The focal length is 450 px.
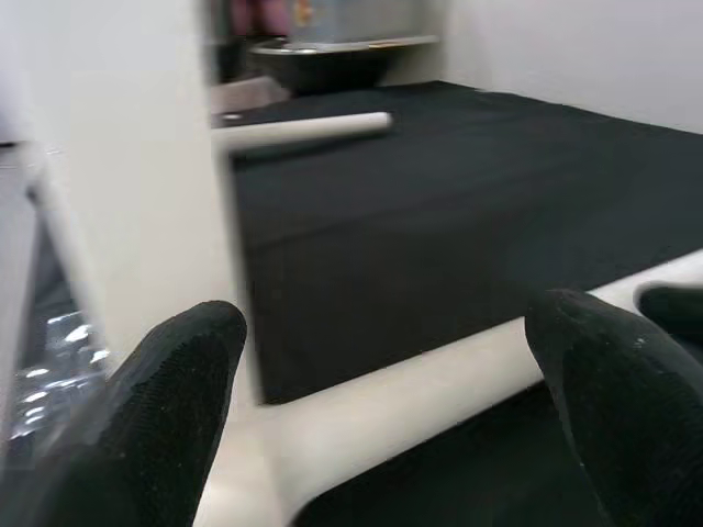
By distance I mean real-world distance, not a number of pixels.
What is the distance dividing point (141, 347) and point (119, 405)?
1.5 centimetres

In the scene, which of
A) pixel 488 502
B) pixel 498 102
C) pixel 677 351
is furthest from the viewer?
pixel 498 102

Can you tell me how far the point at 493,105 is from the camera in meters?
0.811

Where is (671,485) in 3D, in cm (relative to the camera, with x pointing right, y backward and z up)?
(4.4, -6.1, -3.1)

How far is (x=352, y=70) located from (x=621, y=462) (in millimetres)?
977

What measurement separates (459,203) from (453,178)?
0.072m

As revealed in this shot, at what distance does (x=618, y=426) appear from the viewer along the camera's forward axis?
0.071 m

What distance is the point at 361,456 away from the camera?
188 mm

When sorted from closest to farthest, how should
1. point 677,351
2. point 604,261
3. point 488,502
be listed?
point 677,351
point 488,502
point 604,261

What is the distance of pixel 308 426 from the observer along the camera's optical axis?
18.6 cm

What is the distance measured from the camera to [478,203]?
433mm

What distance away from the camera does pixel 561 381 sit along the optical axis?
8.7 cm

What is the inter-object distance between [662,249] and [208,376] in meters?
0.372

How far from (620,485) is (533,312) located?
0.122 ft

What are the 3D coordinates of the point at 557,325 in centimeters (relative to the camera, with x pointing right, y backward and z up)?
(3.9, -8.7, -1.2)

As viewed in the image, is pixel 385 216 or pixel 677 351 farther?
pixel 385 216

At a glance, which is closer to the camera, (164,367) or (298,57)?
(164,367)

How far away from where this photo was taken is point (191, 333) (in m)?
0.081

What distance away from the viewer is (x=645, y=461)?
6.6 centimetres

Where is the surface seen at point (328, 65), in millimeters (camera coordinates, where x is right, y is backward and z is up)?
(-55, -929, 414)

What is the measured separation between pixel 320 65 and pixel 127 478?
981 mm

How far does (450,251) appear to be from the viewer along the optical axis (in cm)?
35.0
